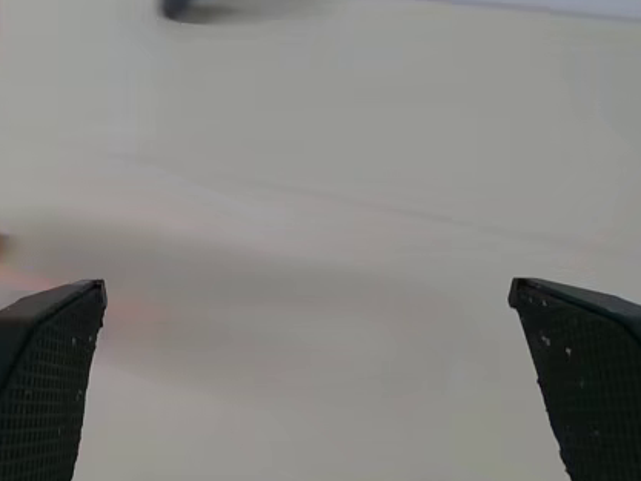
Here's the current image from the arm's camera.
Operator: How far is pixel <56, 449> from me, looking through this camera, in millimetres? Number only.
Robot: 75
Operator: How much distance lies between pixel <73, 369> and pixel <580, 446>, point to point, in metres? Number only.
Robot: 0.072
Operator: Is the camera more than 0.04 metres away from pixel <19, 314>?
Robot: Yes.
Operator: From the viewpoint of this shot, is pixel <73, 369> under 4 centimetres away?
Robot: No.
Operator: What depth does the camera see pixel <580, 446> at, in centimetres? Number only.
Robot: 8.9
